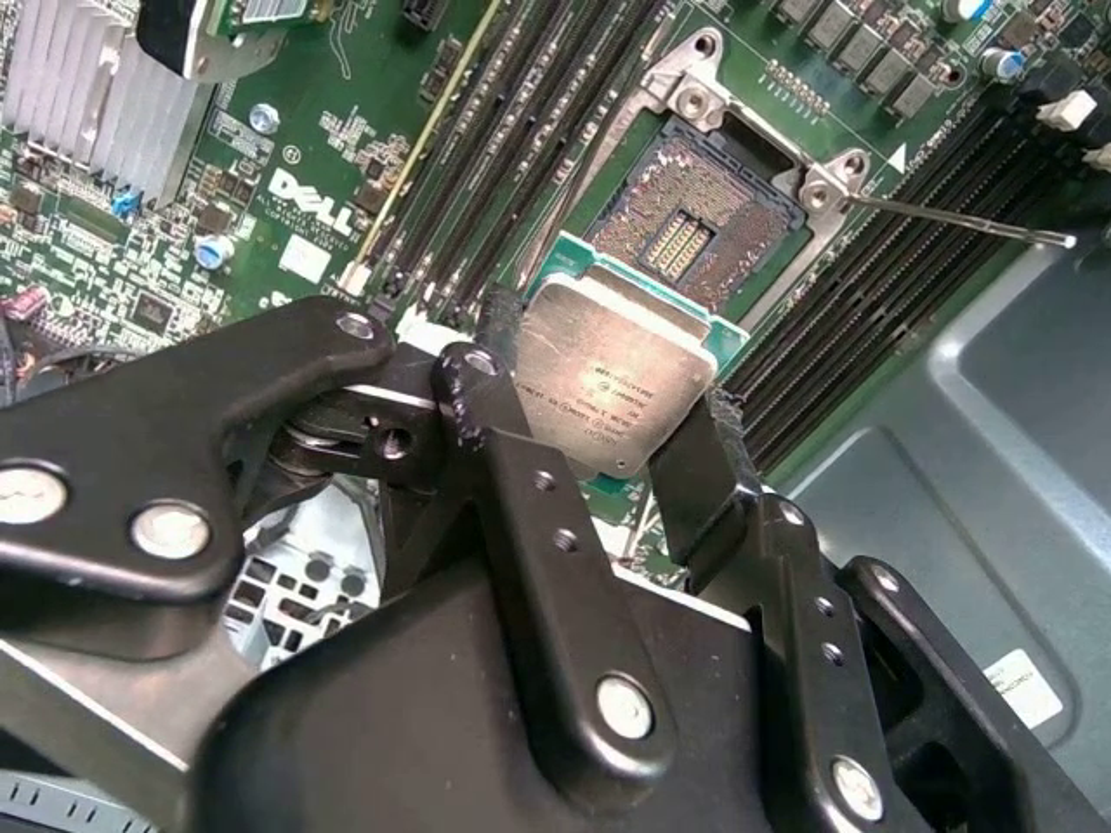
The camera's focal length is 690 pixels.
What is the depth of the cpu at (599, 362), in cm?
14.6
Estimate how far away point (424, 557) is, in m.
0.099
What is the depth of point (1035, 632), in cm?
15.6
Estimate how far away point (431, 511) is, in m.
0.103
